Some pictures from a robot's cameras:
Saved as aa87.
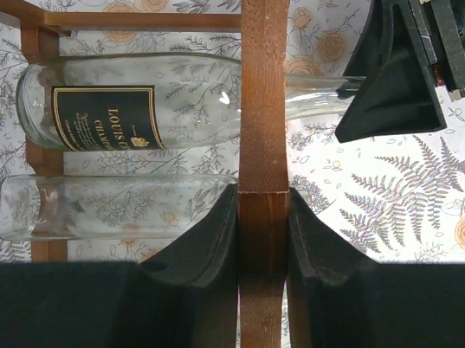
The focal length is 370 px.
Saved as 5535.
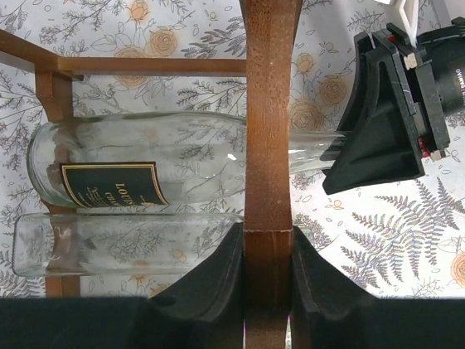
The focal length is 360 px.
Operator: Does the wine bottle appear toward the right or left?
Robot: left
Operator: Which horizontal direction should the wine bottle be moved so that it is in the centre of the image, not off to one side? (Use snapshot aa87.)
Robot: right
